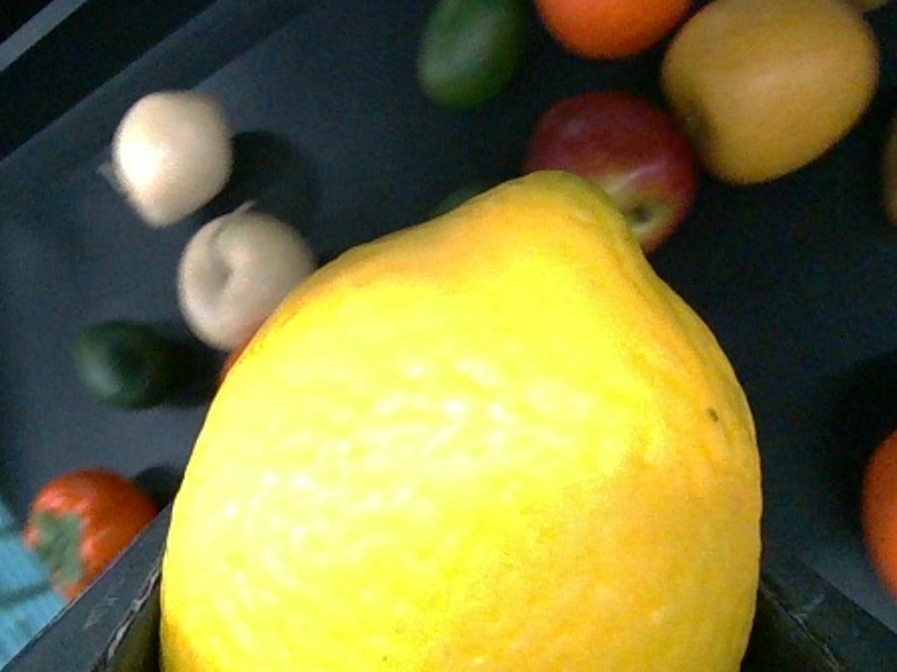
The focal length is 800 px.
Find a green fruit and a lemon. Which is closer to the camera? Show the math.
Green fruit: at (476, 27), depth ~ 46.4 cm
Lemon: at (462, 564), depth ~ 6.4 cm
Compare the depths: 6.4 < 46.4
Closer to the camera: lemon
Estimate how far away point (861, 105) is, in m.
0.36
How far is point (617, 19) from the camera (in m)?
0.41
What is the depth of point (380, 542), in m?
0.07
